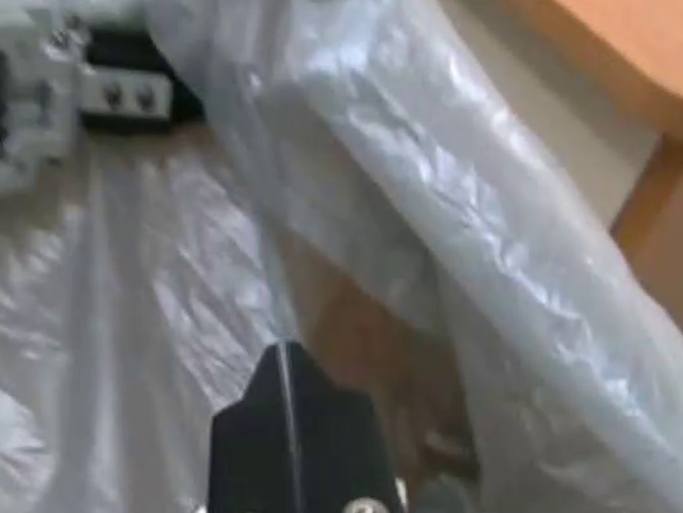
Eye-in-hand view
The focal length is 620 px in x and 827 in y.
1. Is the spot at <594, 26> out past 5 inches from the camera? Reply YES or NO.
YES
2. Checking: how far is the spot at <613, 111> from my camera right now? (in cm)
28.2 centimeters
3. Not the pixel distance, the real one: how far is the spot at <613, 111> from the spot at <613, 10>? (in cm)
3.8 centimeters
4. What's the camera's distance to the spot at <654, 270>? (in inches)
12.2 inches
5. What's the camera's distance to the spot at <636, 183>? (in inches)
11.1 inches
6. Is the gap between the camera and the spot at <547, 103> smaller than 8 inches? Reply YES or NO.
NO
